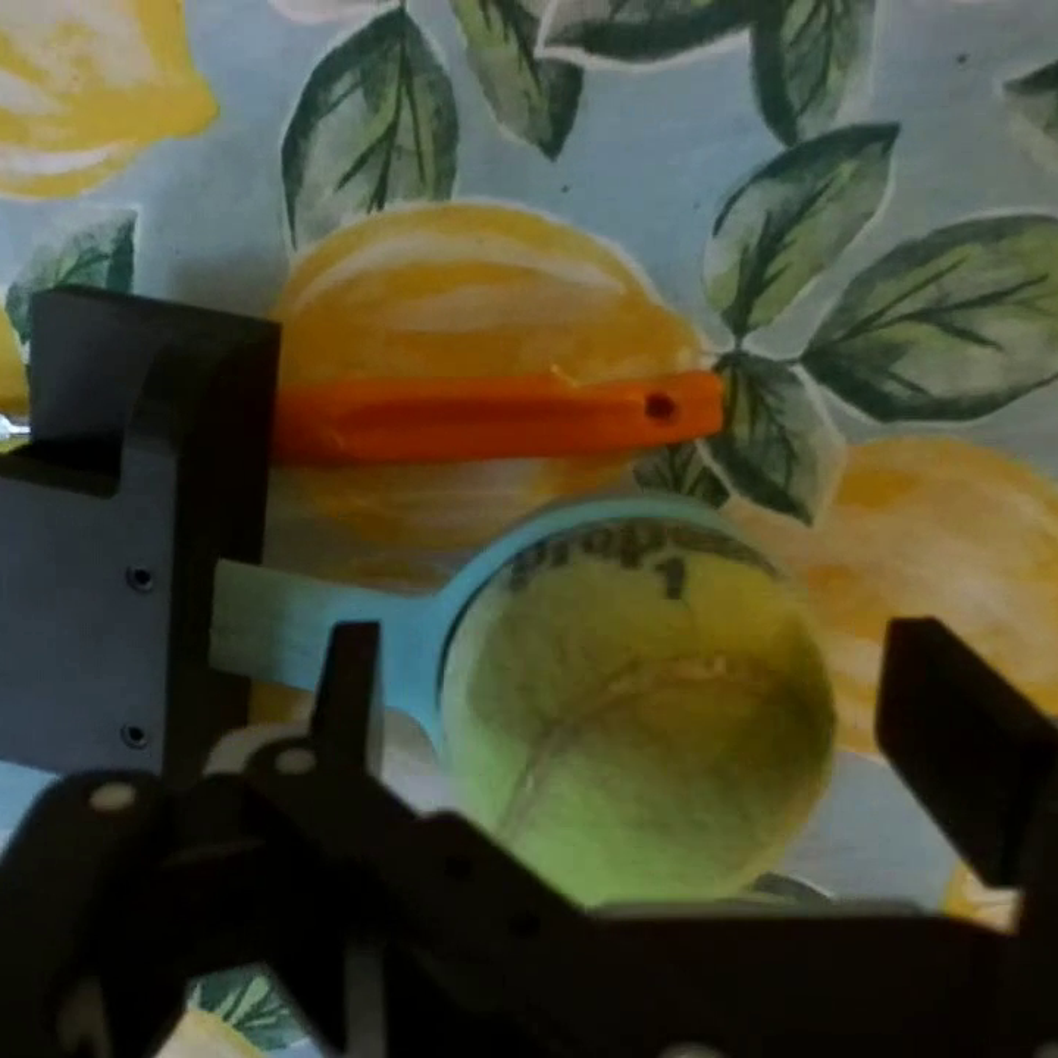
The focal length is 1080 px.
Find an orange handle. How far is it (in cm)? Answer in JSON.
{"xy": [363, 420], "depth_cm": 20.4}
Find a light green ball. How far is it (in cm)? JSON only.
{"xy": [638, 685], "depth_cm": 15.8}
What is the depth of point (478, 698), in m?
0.168
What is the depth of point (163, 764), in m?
0.186
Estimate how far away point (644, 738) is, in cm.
15.7
